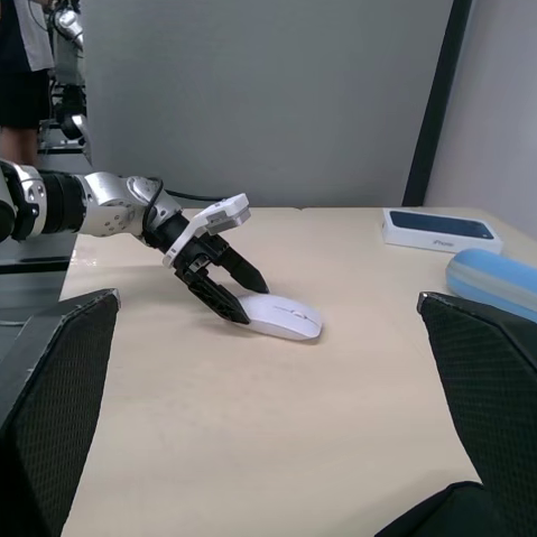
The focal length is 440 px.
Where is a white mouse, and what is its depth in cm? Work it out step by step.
Pixel: (279, 317)
Opposite edges: (243, 308), (322, 326)
Size in pixels = sqrt((322 - 243)^2 + (326 - 308)^2) = 81 px
True size: about 8.8 cm
Distance = focal length * true size / size in pixels = 440 * 8.8 / 81 = 47.8 cm
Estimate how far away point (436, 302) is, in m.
0.096
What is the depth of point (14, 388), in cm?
6.1
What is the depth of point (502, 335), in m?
0.073
